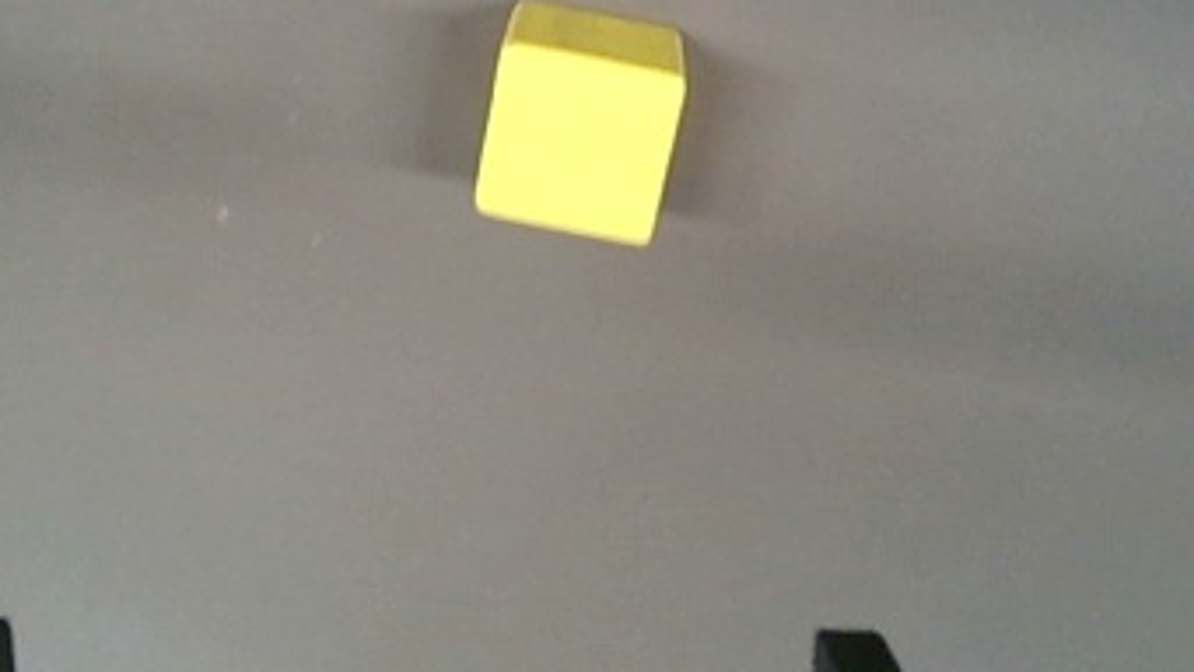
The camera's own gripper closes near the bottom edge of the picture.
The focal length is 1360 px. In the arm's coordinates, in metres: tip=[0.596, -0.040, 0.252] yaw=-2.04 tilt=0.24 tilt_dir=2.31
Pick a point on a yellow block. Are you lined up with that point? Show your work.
Yellow block: pixel (586, 124)
Going straight down, the gripper lands at: (536, 125)
Offset right in the image: about 0.014 m
Offset up in the image: about 0.001 m
Image right, in the arm's axes = (cos(yaw), sin(yaw)) = (cos(-2.04), sin(-2.04)) = (-0.452, -0.892)
Image up, in the arm's axes = (-sin(yaw), cos(yaw)) = (0.892, -0.452)
Move = offset right * image right + offset up * image up = 0.014 * (-0.452, -0.892) + 0.001 * (0.892, -0.452) = (-0.005, -0.013) m
Goal = tip + move = (0.596, -0.040) + (-0.005, -0.013) = (0.591, -0.053) m
Distance to move = sqrt((-0.005)^2 + (-0.013)^2) = 0.014 m
Lined up (within 0.02 m)? 0.014 < 0.02, so yes
